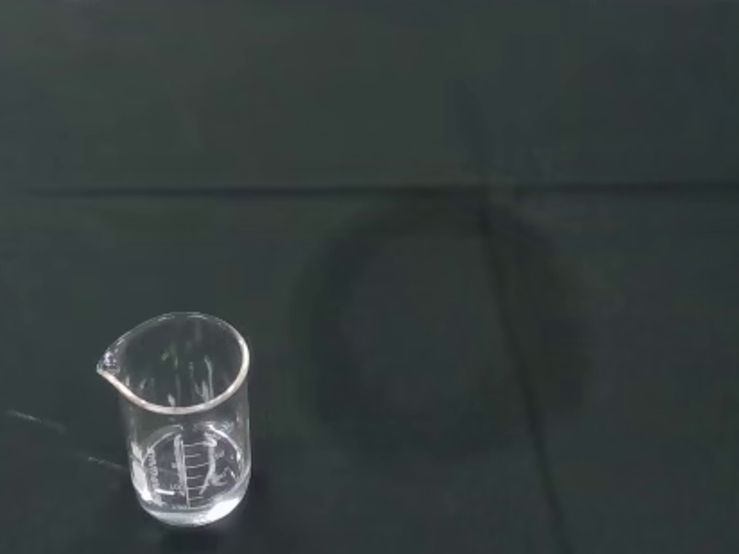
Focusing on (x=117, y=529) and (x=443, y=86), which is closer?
(x=117, y=529)

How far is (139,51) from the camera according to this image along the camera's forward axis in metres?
0.934

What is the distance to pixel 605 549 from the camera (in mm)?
591

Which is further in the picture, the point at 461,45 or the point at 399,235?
the point at 461,45

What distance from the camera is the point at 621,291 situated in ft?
2.422

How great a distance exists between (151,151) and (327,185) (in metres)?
0.140

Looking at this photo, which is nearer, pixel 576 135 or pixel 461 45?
pixel 576 135

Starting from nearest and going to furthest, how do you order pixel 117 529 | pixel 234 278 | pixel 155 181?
pixel 117 529
pixel 234 278
pixel 155 181

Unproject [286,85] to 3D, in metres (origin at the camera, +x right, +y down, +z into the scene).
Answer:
(-0.069, -0.160, 0.905)

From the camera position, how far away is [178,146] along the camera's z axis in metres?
0.836

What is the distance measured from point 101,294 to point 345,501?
225 millimetres

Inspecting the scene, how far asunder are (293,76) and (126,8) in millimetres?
189

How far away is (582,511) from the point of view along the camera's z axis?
1.993ft

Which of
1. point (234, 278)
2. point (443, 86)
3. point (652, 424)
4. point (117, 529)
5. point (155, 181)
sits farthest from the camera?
point (443, 86)

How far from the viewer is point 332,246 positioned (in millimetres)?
759

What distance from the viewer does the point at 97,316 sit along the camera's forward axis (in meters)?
0.698

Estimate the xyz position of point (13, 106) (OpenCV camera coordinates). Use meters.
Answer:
(-0.284, -0.136, 0.866)

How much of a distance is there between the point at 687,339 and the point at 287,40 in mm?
447

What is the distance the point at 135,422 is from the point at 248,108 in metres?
0.394

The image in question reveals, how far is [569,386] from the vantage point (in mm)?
673

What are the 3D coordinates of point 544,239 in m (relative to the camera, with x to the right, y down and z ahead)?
(0.123, -0.027, 0.773)

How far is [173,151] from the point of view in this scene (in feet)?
2.725

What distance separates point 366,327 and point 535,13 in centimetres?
44.1
